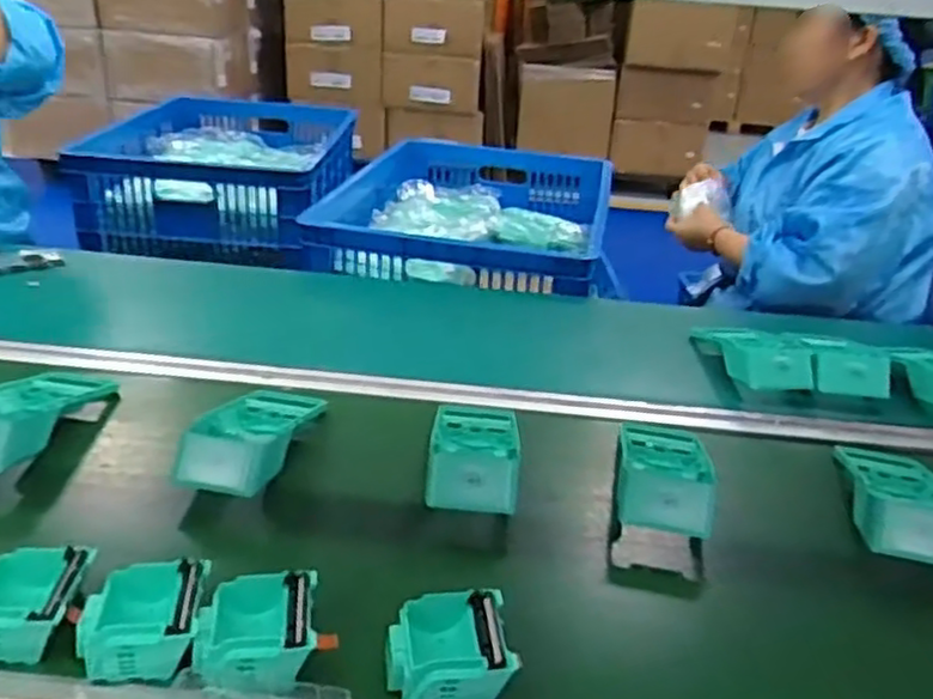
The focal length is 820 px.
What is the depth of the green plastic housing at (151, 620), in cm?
56.4
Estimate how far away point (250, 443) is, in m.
0.755
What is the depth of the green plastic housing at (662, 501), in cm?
78.6
